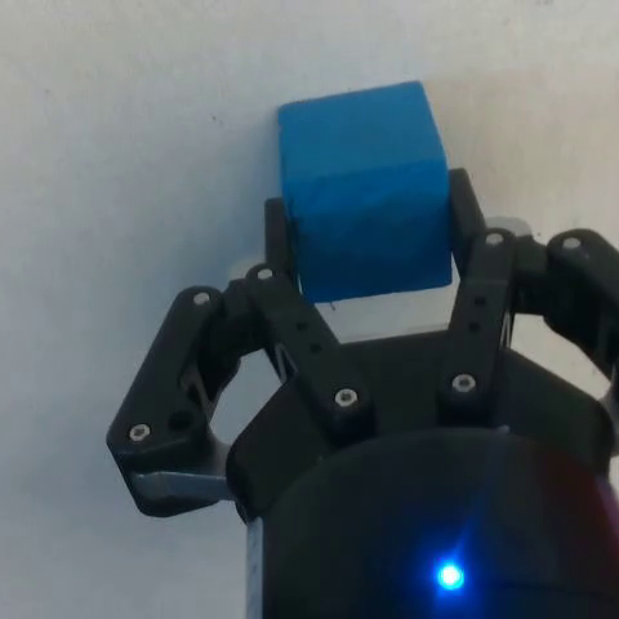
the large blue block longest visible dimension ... 6.6 cm.
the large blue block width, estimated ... 4.7 cm.
